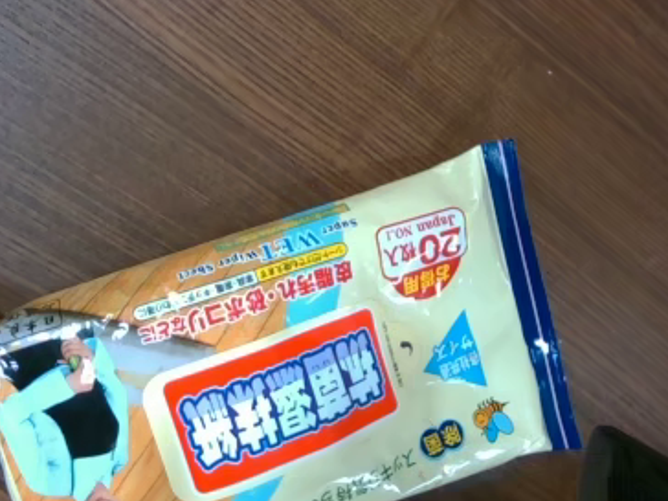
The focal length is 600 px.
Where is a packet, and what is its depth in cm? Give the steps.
Position in the image: (305, 369)
Edges: (2, 463), (545, 301)
Apparent size = sqrt((545 - 2)^2 + (463 - 301)^2) = 567 px
Actual size: about 21.8 cm
Depth = focal length * actual size / apparent size = 600 * 21.8 / 567 = 23.1 cm
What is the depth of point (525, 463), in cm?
27.7
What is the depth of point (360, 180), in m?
0.250
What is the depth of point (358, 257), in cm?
22.4
